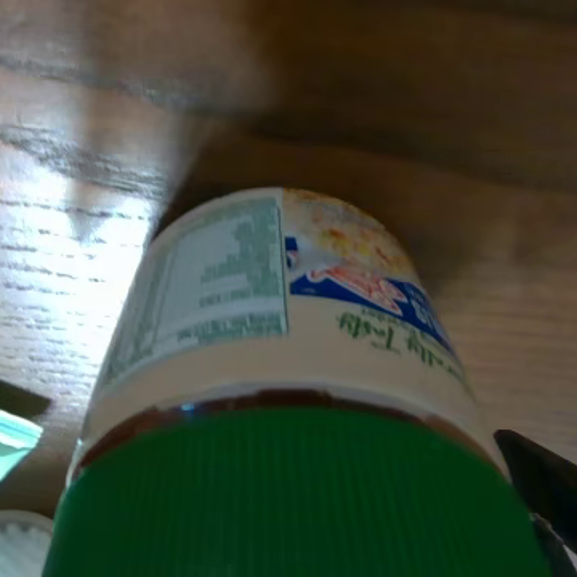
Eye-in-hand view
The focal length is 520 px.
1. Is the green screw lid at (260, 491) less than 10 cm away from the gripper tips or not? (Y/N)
Y
